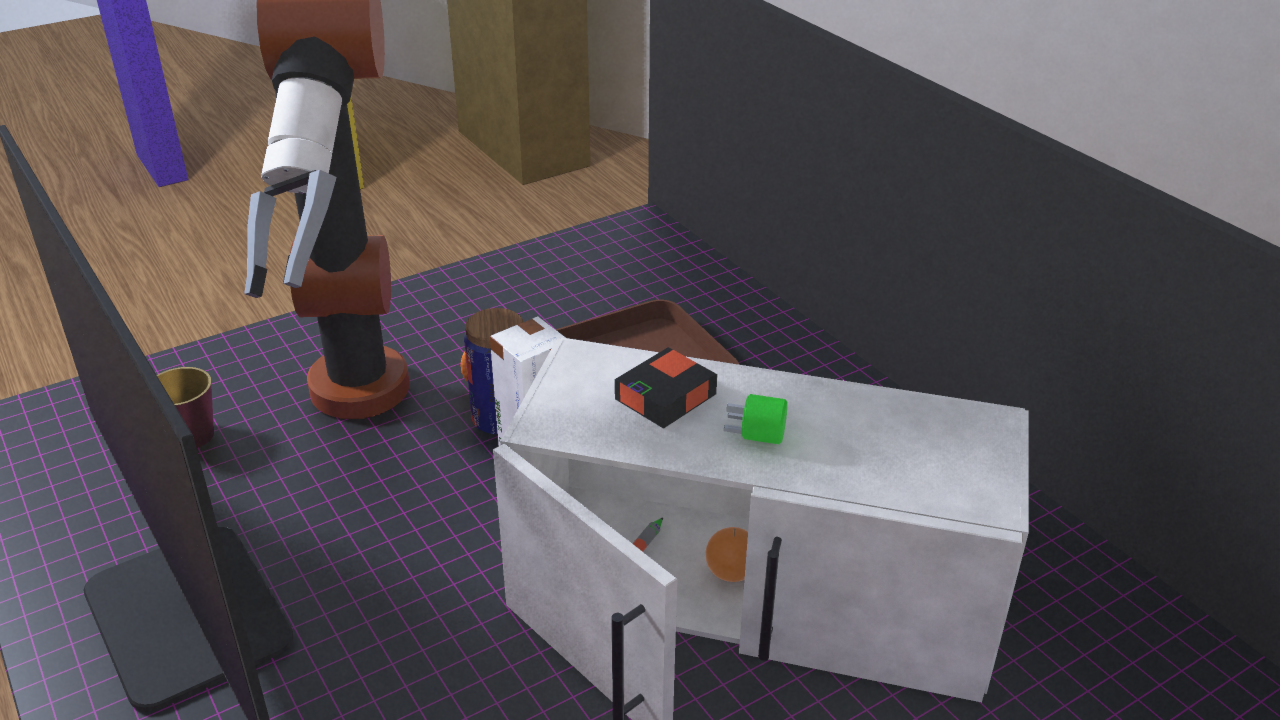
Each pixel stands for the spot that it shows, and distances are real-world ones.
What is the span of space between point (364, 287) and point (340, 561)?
1.105ft

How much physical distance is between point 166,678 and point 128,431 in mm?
270

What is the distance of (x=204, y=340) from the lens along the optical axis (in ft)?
5.701

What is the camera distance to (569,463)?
57.23 inches

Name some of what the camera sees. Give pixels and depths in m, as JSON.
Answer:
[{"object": "monitor", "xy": [167, 498], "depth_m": 1.048}]

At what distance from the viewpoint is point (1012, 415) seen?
1243 millimetres

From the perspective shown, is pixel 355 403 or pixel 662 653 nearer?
pixel 662 653

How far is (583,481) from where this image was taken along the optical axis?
1.465 metres

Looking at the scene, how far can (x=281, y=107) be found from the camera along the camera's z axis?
3.892ft

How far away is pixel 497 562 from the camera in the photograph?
138.2 cm

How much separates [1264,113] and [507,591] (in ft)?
9.670

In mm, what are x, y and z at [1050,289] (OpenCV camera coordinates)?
(461, -79, 1368)

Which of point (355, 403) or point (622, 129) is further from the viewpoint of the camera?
point (622, 129)

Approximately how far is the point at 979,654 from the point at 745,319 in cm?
71.7

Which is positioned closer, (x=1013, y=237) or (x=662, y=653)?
(x=662, y=653)

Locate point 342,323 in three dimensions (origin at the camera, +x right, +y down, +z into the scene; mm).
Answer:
(-375, -46, 1533)

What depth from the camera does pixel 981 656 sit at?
1186 mm

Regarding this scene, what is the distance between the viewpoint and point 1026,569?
4.515 feet
